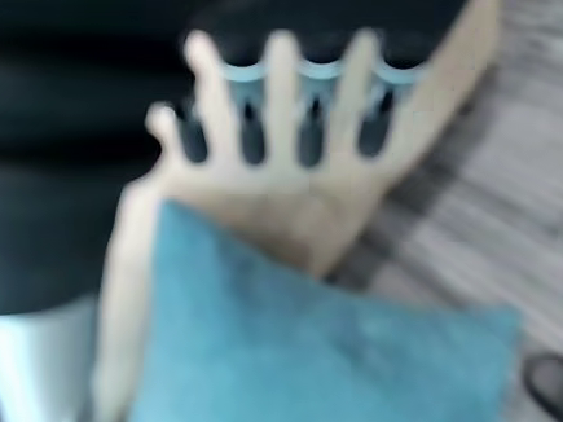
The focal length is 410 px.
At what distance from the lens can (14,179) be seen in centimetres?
9.3

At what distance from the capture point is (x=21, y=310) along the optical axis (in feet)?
0.499

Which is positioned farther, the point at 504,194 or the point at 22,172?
the point at 504,194

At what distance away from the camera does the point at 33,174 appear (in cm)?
9.2

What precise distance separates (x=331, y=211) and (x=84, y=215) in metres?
0.445

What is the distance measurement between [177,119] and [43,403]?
0.494ft

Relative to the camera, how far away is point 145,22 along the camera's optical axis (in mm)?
95

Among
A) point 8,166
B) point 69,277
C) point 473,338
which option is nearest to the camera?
point 8,166

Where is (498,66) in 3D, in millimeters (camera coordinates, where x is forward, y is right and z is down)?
(655, 344, -227)

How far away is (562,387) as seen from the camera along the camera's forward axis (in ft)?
1.445

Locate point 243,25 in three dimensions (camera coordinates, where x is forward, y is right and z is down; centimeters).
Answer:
(9.0, -0.8, -4.0)

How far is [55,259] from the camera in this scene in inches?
5.07

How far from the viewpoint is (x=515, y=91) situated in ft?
2.058

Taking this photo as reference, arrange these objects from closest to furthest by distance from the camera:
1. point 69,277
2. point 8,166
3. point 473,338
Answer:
point 8,166 < point 69,277 < point 473,338

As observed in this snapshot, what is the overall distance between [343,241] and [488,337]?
213mm

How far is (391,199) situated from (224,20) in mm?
594

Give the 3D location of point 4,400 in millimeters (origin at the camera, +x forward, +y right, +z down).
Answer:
(183, -125, 86)

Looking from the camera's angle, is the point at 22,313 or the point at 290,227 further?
the point at 290,227

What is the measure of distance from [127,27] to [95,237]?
60 mm

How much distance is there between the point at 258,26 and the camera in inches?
3.55

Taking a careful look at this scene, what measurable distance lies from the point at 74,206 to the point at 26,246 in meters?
0.026

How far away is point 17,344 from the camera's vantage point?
0.167 m

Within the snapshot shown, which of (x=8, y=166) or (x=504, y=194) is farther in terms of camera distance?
(x=504, y=194)
